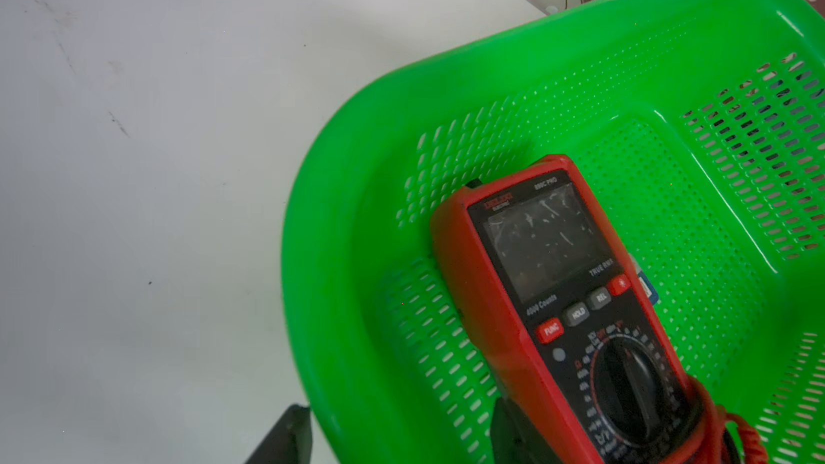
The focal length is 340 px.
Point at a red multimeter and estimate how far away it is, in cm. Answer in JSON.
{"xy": [559, 320], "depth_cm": 14.3}
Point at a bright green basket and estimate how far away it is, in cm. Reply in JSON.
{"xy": [713, 109], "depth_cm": 26.5}
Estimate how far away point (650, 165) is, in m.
0.27
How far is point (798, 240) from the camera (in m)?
0.26
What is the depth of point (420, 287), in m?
0.18
